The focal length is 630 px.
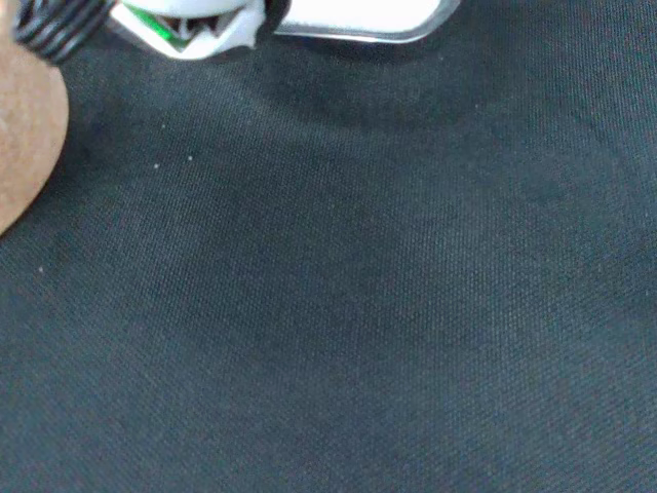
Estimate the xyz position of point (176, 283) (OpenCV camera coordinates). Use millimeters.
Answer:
(-29, 7, 118)

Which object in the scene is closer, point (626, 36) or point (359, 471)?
point (359, 471)

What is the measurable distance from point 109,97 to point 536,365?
4.20 inches

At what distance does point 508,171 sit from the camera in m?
0.128

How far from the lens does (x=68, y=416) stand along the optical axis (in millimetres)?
107

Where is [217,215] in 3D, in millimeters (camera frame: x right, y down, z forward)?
(-23, -6, 126)

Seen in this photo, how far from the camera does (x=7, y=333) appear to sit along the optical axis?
0.115 metres

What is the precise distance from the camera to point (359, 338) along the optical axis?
0.365ft

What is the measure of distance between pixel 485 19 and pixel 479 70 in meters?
0.017

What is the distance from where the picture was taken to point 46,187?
0.430 ft

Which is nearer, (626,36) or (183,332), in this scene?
(183,332)

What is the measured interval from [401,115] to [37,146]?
7.5 centimetres

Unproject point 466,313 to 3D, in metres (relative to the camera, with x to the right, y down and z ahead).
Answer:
(0.024, 0.012, 0.113)

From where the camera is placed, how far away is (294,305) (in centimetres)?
11.5

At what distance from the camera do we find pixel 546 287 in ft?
0.376

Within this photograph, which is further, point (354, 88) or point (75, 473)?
point (354, 88)

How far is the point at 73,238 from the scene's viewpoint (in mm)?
125

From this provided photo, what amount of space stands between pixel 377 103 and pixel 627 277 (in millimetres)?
62

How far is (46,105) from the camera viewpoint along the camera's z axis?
0.128 metres

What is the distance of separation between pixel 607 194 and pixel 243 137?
7.5 cm

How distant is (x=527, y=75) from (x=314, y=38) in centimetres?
4.9
